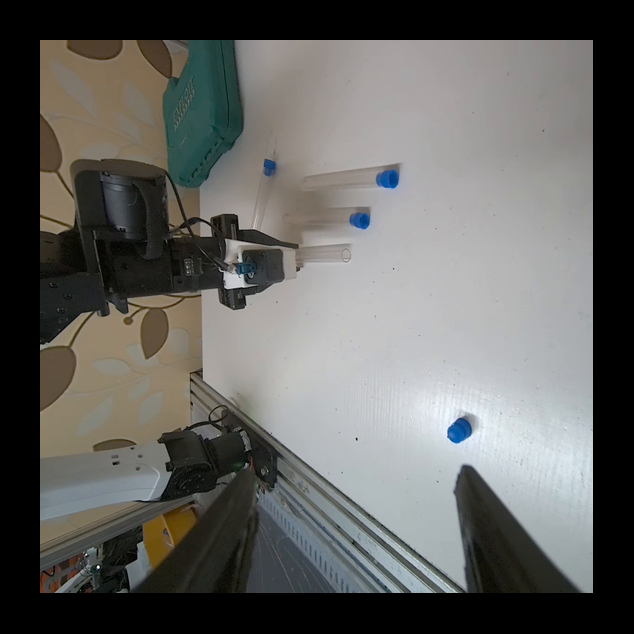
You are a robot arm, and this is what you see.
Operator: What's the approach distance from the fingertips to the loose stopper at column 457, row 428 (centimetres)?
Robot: Approx. 13.6 cm
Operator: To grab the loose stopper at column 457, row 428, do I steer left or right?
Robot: Right
